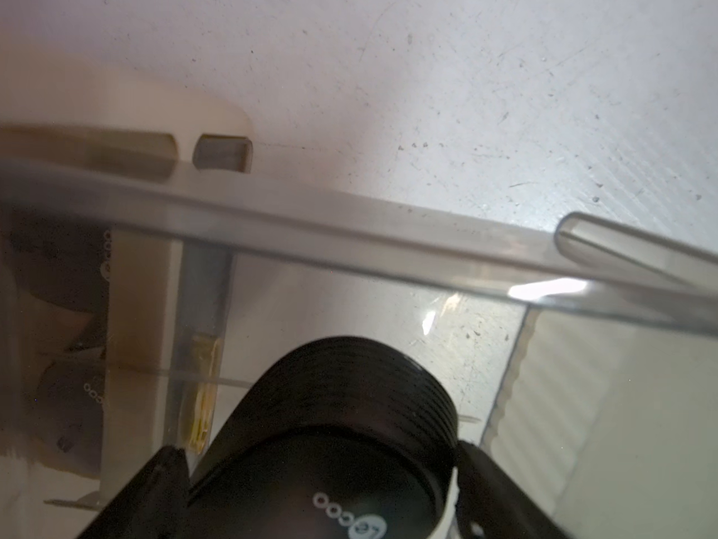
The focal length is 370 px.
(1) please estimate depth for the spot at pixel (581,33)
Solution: 171 millimetres
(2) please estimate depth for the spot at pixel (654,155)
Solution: 188 millimetres
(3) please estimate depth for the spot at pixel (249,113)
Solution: 171 millimetres
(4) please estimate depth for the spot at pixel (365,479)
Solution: 91 millimetres
